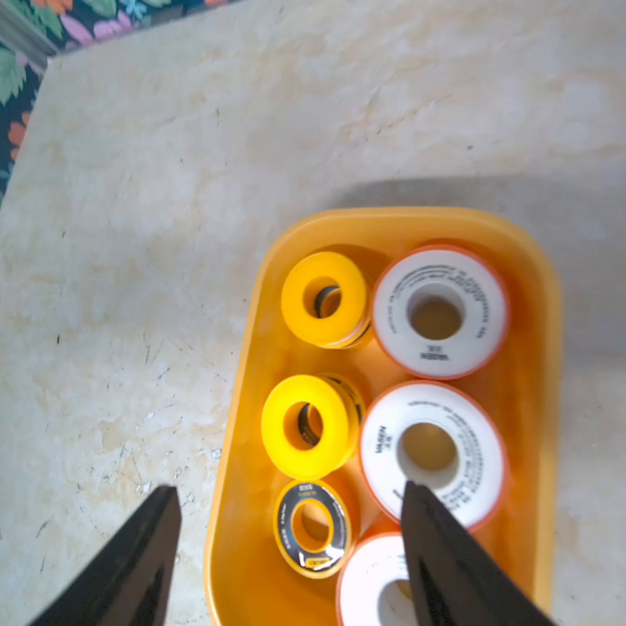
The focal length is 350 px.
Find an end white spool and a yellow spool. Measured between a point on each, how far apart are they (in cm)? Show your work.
End white spool: at (373, 601), depth ≈ 17.0 cm
Yellow spool: at (332, 322), depth ≈ 21.9 cm
Gap across the image ≈ 12.4 cm
Depth gap = 21.9 - 17.0 = 4.9 cm
Total distance = √(gap across the image² + depth gap²) = √(12.4² + 4.9²) = 13.3 cm
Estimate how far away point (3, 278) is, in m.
0.468
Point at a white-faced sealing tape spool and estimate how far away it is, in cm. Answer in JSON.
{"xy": [439, 275], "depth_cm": 19.5}
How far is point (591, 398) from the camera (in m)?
0.197
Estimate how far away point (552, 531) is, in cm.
15.2
